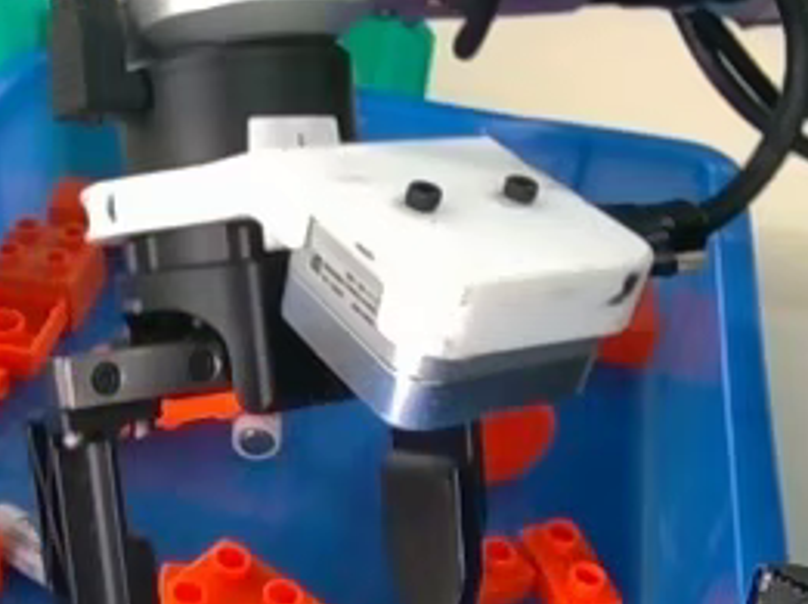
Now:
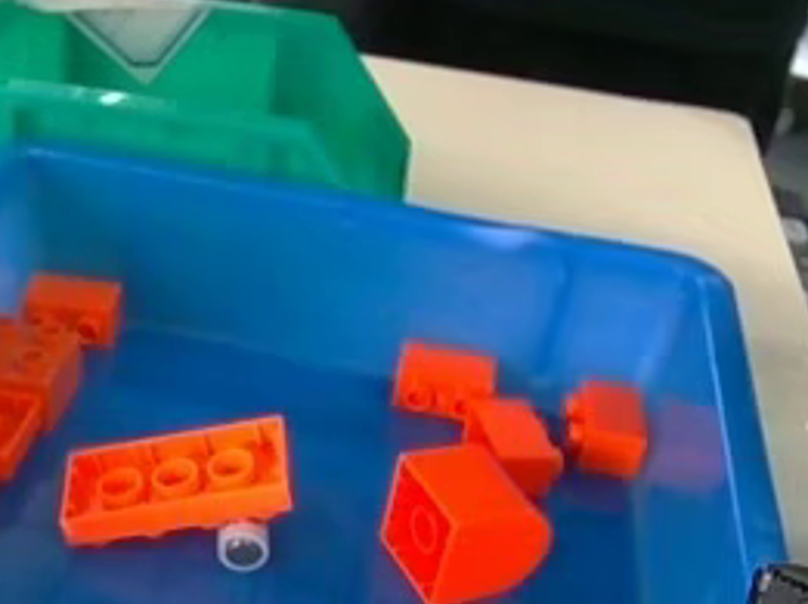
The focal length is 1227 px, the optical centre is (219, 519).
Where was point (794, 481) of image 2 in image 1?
[806, 369]
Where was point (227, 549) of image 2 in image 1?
[241, 439]
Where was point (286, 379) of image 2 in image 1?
hidden
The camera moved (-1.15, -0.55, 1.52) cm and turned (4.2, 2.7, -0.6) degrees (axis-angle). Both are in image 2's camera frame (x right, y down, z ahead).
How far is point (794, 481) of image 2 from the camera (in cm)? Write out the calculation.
In image 1: (806, 369)
Lens distortion: small
Corrected for the turn = (806, 369) rotated by (-4.2, -2.7, 0.6) degrees = (734, 468)
Parallax in x = 734 - 794 = -60 px
Pixels from centre = 734 - 219 = 515 px
Depth = (focal length × move right - pixels from centre × move ahead) / parallax = (1227 × (-1.15) - 515 × 1.52) / (-60) = (-1411.05 - 782.8) / (-60) = -2193.85 / (-60) = 36.6 cm
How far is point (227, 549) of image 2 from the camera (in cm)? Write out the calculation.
In image 1: (241, 439)
Lens distortion: small
Corrected for the turn = (241, 439) rotated by (-4.2, -2.7, 0.6) degrees = (184, 529)
Parallax in x = 184 - 227 = -43 px
Pixels from centre = 184 - 219 = -35 px
Depth = (focal length × move right - pixels from centre × move ahead) / parallax = (1227 × (-1.15) - (-35) × 1.52) / (-43) = (-1411.05 - (-53.2)) / (-43) = -1357.85 / (-43) = 31.6 cm
